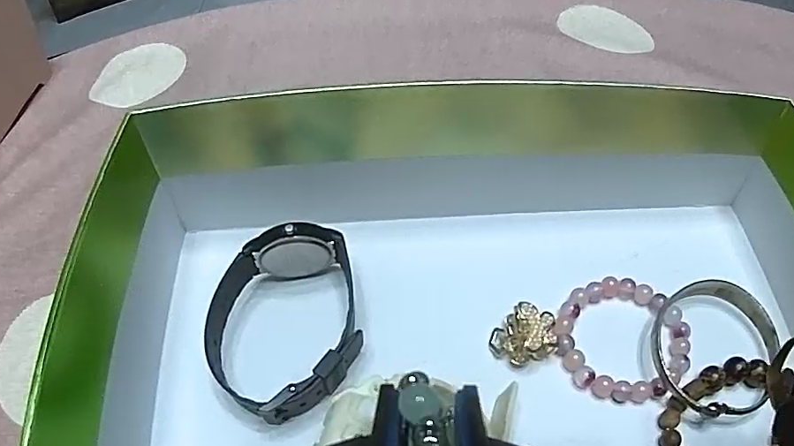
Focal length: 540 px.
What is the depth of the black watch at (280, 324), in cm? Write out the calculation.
Real size: about 6.8 cm
Opposite edges: (264, 232), (296, 416)
Size in pixels = sqrt((296 - 264)^2 + (416 - 232)^2) = 187 px
Distance = focal length * real size / size in pixels = 540 * 6.8 / 187 = 19.6 cm
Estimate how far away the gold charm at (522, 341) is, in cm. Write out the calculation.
Real size: about 2.4 cm
Opposite edges: (507, 359), (549, 312)
Size in pixels = sqrt((549 - 507)^2 + (359 - 312)^2) = 63 px
Distance = focal length * real size / size in pixels = 540 * 2.4 / 63 = 20.6 cm
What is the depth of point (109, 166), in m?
0.159
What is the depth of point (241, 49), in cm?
32.3
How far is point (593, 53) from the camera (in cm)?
33.0
